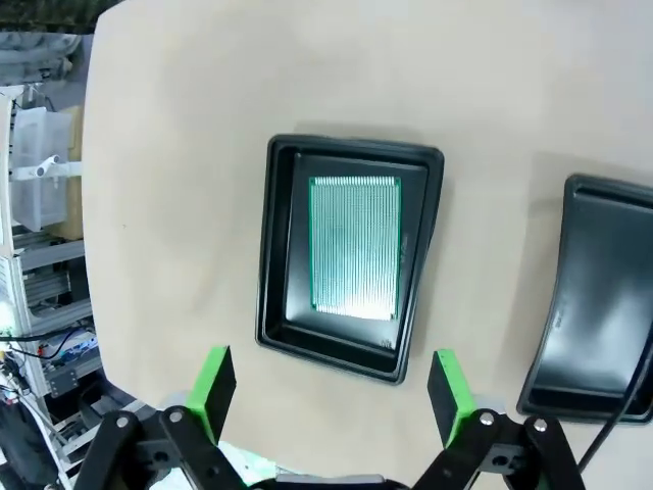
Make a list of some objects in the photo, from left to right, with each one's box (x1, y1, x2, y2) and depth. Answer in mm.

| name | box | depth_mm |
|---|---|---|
| clear plastic bin | [10, 107, 72, 232] | 1110 |
| black plastic tray | [255, 135, 444, 384] | 346 |
| black plastic tray | [517, 175, 653, 424] | 234 |

